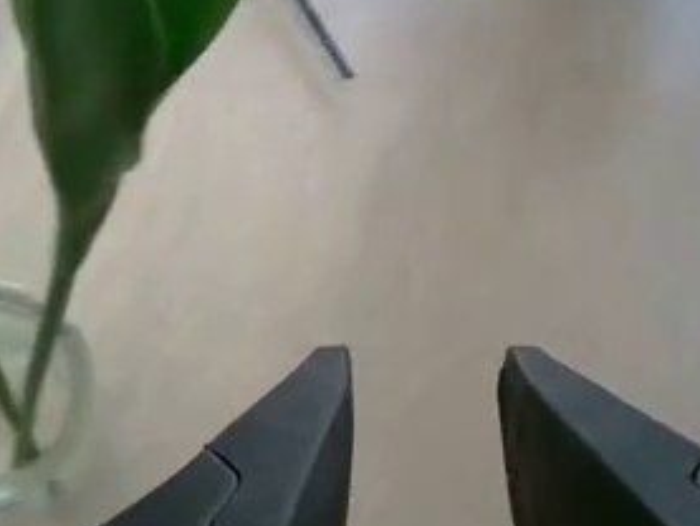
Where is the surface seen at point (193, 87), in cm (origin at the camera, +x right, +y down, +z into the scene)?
(-6.6, -7.3, 33.8)

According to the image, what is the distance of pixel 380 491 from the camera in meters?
0.32

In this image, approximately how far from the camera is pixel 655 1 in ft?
1.44

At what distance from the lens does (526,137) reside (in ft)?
1.27

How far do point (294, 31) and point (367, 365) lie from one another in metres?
0.15

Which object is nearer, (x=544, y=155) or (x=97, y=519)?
(x=97, y=519)

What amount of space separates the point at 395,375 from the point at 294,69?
0.454 ft

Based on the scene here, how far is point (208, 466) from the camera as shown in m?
0.07

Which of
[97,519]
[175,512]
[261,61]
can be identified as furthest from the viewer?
[261,61]

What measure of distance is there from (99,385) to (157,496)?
24.3 cm

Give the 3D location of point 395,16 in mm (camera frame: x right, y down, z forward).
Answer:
(21, -115, 380)

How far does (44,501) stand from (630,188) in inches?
11.58

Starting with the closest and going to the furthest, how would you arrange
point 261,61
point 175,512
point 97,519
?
point 175,512 → point 97,519 → point 261,61

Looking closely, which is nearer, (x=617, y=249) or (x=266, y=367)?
(x=266, y=367)

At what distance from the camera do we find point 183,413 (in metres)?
0.30

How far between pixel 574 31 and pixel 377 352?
201mm

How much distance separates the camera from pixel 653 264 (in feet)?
1.29

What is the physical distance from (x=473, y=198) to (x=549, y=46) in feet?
0.32

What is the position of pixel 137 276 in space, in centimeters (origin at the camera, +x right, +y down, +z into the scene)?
(-8.1, 0.5, 31.0)

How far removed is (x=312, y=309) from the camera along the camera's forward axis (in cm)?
33.0

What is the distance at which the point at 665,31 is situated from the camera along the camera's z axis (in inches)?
17.11

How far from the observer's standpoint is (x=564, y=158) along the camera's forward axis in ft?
1.28

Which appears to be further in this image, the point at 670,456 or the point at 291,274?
the point at 291,274
